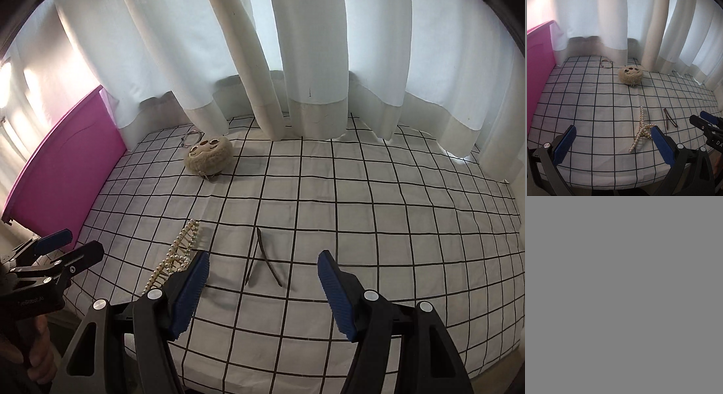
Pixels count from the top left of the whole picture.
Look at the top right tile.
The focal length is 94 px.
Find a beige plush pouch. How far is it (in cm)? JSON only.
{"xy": [631, 75], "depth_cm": 25.4}
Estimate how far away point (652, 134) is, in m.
0.105
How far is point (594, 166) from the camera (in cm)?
15.8
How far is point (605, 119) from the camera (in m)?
0.220
